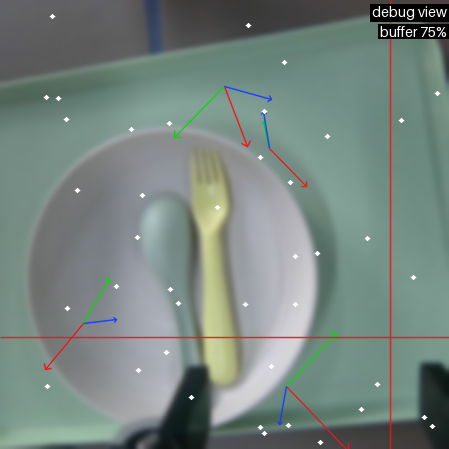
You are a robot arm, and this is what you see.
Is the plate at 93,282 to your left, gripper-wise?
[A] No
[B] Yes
[B]
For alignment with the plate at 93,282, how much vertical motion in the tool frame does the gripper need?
up by 0.002 meters
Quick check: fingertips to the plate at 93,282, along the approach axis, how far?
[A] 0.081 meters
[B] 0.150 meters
[B]
